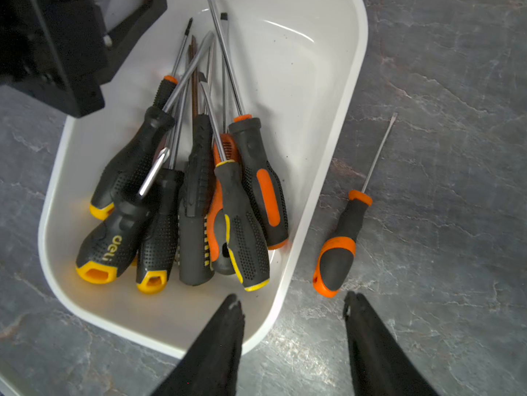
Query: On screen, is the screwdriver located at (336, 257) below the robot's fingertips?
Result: No.
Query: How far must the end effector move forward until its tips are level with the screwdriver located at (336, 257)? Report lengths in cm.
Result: 7.6 centimetres.
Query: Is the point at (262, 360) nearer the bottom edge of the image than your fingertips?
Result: Yes.
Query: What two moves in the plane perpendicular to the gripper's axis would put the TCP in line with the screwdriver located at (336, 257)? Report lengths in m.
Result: 0.032 metres right; 0.048 metres down.
